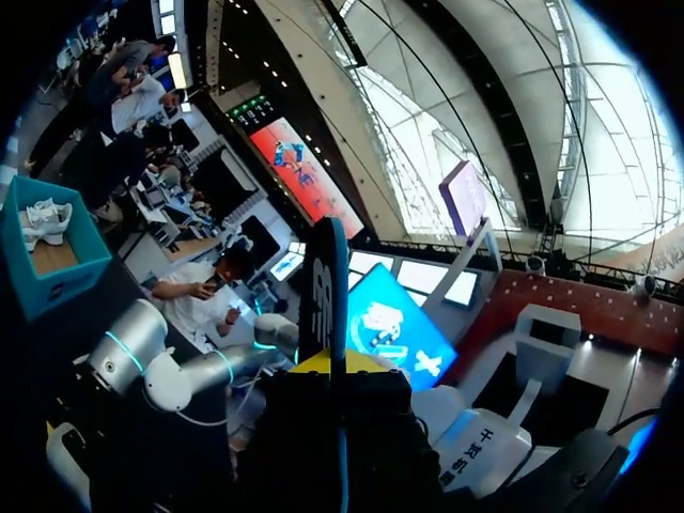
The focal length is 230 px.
point (301,112) depth value = 512 cm
deeper object, point (507,353) vs point (494,417) = point (507,353)
point (394,72) camera distance = 319 cm
viewer distance to point (414,219) = 555 cm
straight-line distance point (507,353) to point (394,72) = 493 cm
point-to-point distance point (414,219)–point (466,170) = 374 cm
Distance (point (377,175), point (494,417)) = 577 cm
distance from camera to point (377,175) = 545 cm
